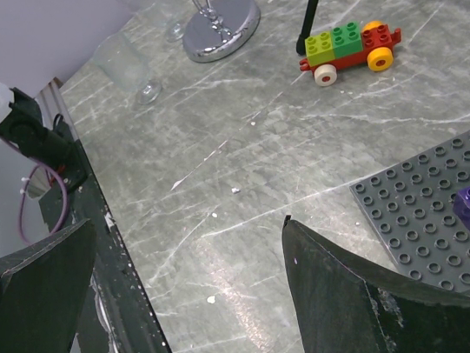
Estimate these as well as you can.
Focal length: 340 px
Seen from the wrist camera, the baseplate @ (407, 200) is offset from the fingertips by 202 mm to the right.
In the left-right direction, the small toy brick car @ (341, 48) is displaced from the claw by 175 mm to the right.
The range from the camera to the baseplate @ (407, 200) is 324 mm.
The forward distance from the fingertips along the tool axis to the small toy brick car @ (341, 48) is 312 mm.
